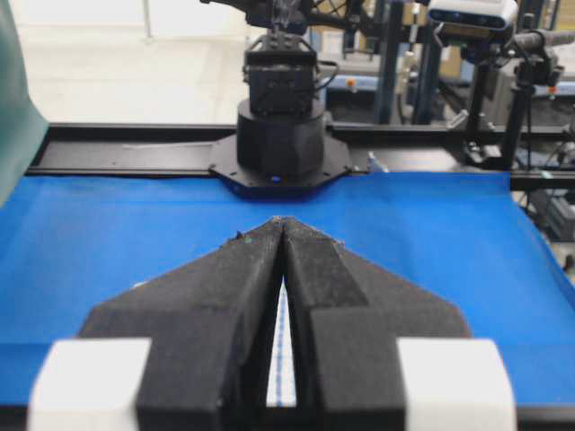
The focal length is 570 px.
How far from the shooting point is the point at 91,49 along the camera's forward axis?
16.902 ft

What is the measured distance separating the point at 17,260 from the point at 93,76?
164.22 inches

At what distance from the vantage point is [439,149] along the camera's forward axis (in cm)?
95.4

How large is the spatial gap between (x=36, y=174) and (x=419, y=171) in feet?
1.849

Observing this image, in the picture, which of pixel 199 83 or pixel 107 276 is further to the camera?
pixel 199 83

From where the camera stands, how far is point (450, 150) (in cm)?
95.3

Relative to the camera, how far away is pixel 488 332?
9.0cm

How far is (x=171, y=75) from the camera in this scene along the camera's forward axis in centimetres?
454.7

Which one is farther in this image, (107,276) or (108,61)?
(108,61)

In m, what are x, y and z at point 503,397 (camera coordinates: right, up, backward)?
(0.035, -0.029, -0.088)

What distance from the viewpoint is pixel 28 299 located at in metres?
0.095

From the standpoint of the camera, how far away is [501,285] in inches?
4.16

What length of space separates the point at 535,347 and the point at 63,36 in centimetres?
606.7

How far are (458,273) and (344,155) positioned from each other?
0.760 metres

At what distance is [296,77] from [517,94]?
0.329 metres

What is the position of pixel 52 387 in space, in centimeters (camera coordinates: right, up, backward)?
(-3.5, -2.7, -8.8)

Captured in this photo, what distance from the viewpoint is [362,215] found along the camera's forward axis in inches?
29.73

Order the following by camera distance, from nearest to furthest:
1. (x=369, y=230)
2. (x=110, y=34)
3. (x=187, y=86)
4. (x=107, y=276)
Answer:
(x=107, y=276)
(x=369, y=230)
(x=187, y=86)
(x=110, y=34)

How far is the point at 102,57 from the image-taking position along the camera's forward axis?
495.7cm

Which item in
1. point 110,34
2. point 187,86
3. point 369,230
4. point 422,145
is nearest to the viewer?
point 369,230

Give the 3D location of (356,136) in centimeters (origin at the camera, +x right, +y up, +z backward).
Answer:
(13.4, 12.9, -97.4)

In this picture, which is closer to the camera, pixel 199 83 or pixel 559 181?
pixel 559 181

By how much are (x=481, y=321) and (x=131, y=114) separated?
3922 mm
